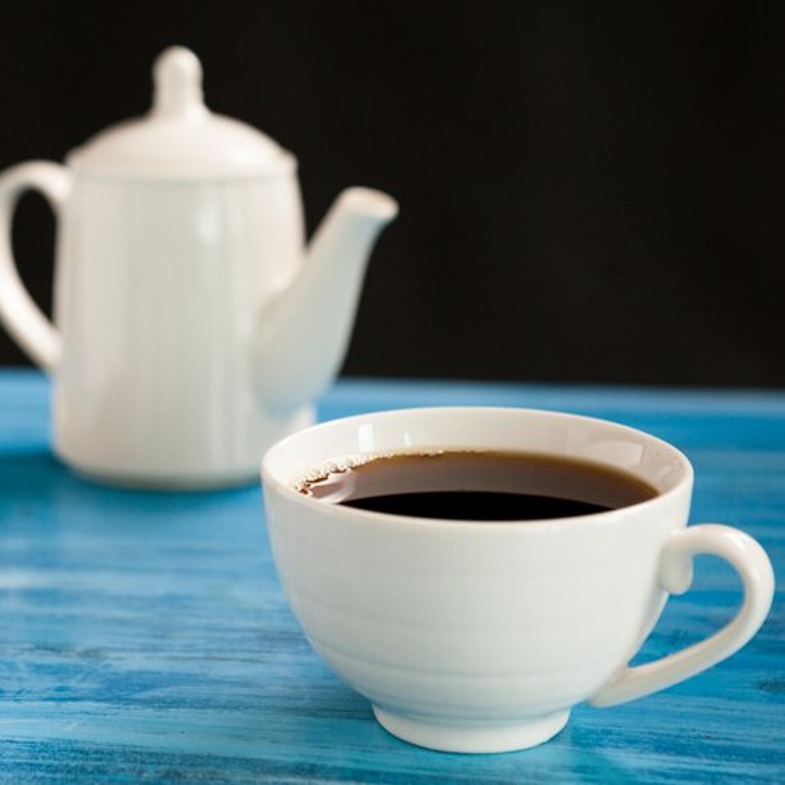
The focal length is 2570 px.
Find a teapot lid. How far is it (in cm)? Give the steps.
Location: (182, 134)
Edge pixels: (70, 153), (293, 156)
Size in the image = sqrt((293 - 70)**2 + (156 - 153)**2) = 223 px
Physical size ~ 7.1 cm
Depth = focal length * physical size / size in the image = 2570 * 7.1 / 223 = 81.8 cm
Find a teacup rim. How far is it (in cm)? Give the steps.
Location: (472, 524)
Edge pixels: (261, 470), (691, 476)
Size in the image = sqrt((691 - 261)**2 + (476 - 470)**2) = 430 px
Physical size ~ 10.2 cm
Depth = focal length * physical size / size in the image = 2570 * 10.2 / 430 = 61.0 cm
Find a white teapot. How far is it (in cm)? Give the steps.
Location: (179, 290)
Edge pixels: (172, 48), (185, 484)
Size in the image = sqrt((185 - 172)**2 + (484 - 48)**2) = 436 px
Physical size ~ 14.0 cm
Depth = focal length * physical size / size in the image = 2570 * 14.0 / 436 = 82.5 cm
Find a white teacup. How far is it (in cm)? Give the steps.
Location: (495, 580)
Edge pixels: (276, 561), (768, 604)
Size in the image = sqrt((768 - 276)**2 + (604 - 561)**2) = 494 px
Physical size ~ 11.4 cm
Depth = focal length * physical size / size in the image = 2570 * 11.4 / 494 = 59.3 cm
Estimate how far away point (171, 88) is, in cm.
82.9
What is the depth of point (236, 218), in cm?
82.1
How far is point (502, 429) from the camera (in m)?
0.654
